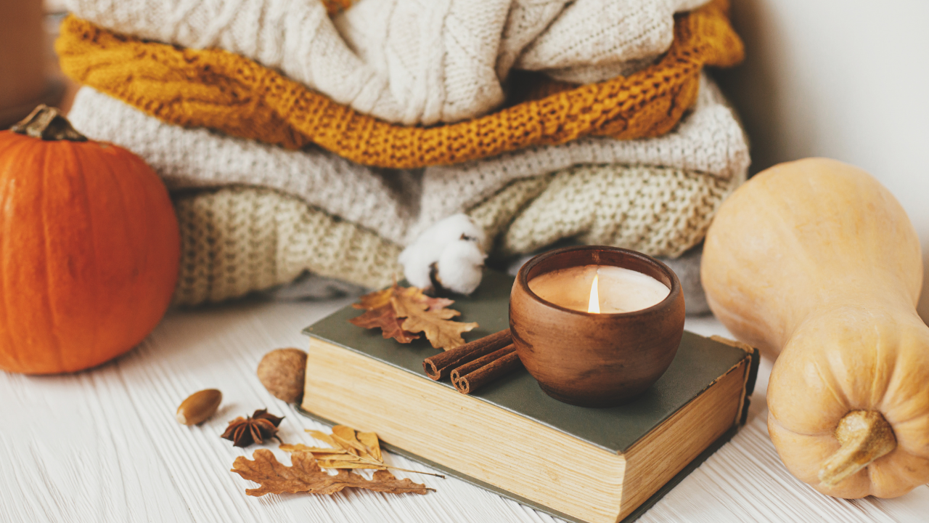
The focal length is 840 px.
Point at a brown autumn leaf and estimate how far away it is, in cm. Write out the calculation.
Location: (312, 476)
Edge pixels: (232, 469), (433, 489)
Size in the image = √((433 - 232)² + (489 - 469)²) = 202 px
Real size ≈ 10.4 cm
Distance from the camera = focal length · real size / size in the image = 840 · 10.4 / 202 = 43.2 cm
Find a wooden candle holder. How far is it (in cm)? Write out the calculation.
Location: (596, 337)
Edge pixels: (510, 326), (679, 338)
Size in the image = √((679 - 510)² + (338 - 326)²) = 169 px
Real size ≈ 8.0 cm
Distance from the camera = focal length · real size / size in the image = 840 · 8.0 / 169 = 39.8 cm
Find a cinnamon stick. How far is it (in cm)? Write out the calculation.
Location: (464, 354)
Edge pixels: (425, 371), (509, 335)
Size in the image = √((509 - 425)² + (371 - 335)²) = 91 px
Real size ≈ 4.8 cm
Distance from the camera = focal length · real size / size in the image = 840 · 4.8 / 91 = 44.3 cm
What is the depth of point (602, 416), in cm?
41.0
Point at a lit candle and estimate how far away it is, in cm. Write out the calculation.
Location: (599, 290)
Edge pixels: (528, 285), (670, 291)
Size in the image = √((670 - 528)² + (291 - 285)²) = 142 px
Real size ≈ 7.4 cm
Distance from the camera = focal length · real size / size in the image = 840 · 7.4 / 142 = 43.8 cm
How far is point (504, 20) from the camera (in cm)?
52.0
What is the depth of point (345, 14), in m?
0.577
